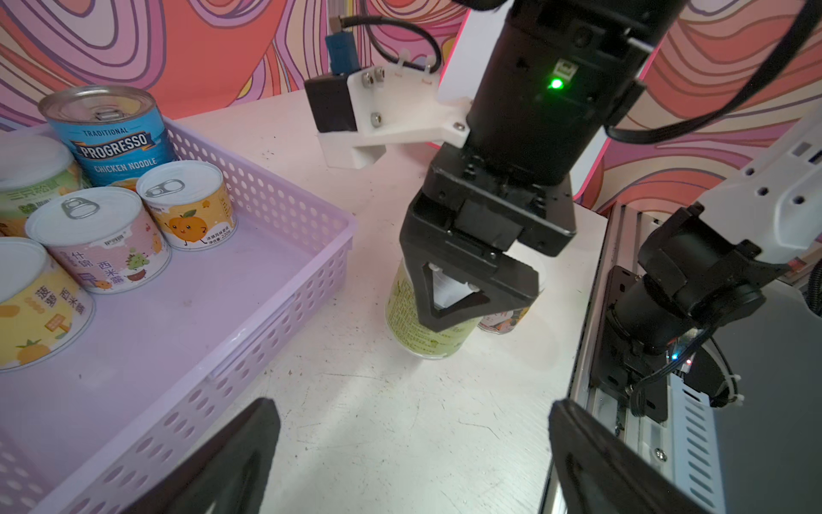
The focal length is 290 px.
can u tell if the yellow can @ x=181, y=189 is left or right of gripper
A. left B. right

A

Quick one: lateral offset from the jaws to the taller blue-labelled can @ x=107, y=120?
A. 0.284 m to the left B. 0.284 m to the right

A

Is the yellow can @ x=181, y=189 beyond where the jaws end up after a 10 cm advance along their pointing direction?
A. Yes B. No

A

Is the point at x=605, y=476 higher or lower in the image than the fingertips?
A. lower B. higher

A

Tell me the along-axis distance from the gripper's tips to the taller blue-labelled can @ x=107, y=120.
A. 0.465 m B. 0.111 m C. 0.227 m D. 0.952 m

C

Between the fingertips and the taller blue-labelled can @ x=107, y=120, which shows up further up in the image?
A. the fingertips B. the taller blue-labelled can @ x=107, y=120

B

